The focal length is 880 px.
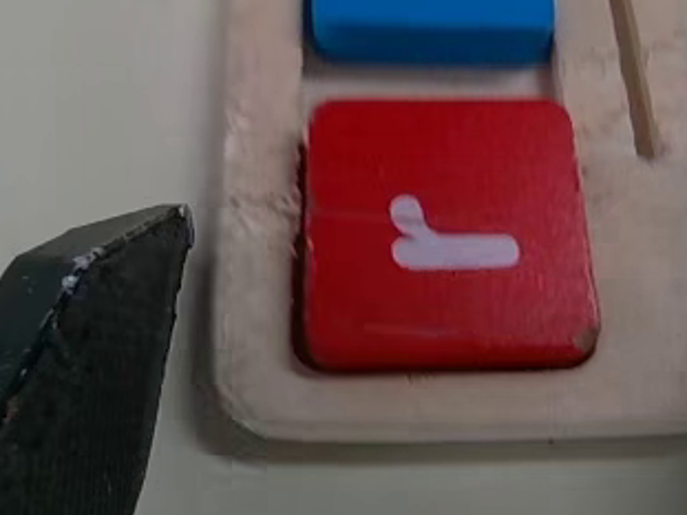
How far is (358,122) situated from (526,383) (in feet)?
0.114

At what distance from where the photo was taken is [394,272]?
0.093m

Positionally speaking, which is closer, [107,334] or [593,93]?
[107,334]

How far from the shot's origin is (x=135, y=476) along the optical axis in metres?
0.088

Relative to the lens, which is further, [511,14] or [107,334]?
[511,14]

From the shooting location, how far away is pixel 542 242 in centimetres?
9.5

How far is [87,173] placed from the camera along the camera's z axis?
109 mm

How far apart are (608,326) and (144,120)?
0.205ft

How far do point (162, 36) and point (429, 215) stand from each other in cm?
4.8

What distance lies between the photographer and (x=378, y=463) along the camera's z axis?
96 millimetres

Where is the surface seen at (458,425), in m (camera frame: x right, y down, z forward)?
(0.012, 0.017, 0.092)

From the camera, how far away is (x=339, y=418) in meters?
0.091

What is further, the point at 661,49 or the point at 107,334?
the point at 661,49

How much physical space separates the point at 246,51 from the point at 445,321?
44 mm

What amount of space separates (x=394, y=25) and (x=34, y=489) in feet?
0.218

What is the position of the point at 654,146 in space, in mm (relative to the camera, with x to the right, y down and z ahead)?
(39, -14, 105)

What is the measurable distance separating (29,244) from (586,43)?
74 mm

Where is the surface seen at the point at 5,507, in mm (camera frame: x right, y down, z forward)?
(-23, 17, 64)

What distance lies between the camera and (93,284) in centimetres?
7.8

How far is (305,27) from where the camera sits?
113 millimetres

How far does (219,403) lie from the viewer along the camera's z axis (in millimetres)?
98
